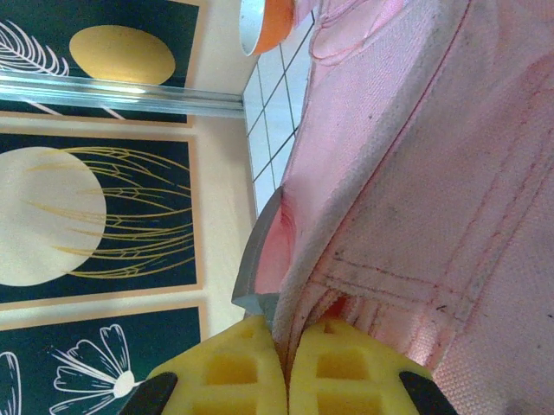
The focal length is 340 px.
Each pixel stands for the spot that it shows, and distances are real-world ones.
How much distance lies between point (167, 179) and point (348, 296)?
2.222 feet

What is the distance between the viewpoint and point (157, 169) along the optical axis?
0.707 meters

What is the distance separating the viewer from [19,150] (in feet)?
2.061

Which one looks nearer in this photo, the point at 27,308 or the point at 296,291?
the point at 296,291

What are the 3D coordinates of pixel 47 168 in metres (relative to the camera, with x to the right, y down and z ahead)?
(-0.431, -0.081, 0.636)

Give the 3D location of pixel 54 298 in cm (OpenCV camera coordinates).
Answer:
(-38.1, 15.0, 58.1)

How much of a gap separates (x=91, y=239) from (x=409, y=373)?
674 mm

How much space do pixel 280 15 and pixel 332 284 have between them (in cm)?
47.1

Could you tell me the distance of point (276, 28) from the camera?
46.4cm

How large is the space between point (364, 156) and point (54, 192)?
70.3 cm

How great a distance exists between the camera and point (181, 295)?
65.2 cm

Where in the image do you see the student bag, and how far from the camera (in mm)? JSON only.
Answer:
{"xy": [450, 173], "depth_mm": 90}

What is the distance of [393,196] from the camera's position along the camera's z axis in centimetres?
8.1

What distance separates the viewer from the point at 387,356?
0.223 ft

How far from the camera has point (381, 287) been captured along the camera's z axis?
86mm

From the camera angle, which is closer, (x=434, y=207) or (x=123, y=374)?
(x=434, y=207)

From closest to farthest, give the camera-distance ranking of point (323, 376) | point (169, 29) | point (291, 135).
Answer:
point (323, 376) → point (291, 135) → point (169, 29)

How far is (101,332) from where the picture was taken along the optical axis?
0.590m
